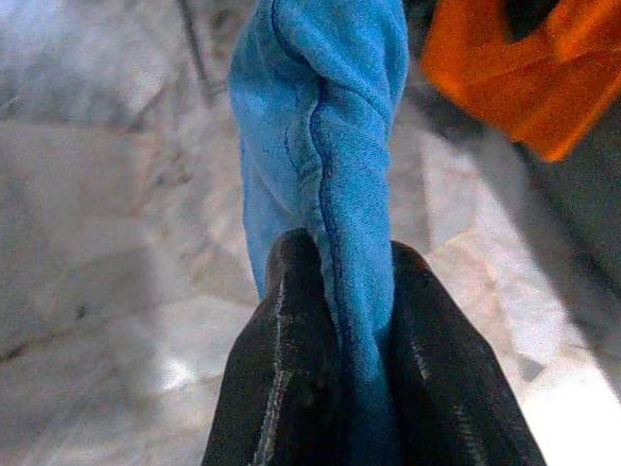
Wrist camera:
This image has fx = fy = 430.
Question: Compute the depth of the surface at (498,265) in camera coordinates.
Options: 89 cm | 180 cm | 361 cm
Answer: 89 cm

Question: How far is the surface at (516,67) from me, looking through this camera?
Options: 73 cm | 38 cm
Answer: 73 cm

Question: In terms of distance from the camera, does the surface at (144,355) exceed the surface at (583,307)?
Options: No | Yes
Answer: No

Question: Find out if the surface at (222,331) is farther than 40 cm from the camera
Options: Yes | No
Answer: Yes

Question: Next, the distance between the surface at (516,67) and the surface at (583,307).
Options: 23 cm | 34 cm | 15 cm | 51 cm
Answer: 51 cm

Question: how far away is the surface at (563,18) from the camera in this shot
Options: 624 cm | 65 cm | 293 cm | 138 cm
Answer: 65 cm

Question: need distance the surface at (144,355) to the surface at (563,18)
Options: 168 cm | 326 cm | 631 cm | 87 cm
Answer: 87 cm

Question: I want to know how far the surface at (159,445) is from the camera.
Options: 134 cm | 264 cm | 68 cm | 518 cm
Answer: 68 cm

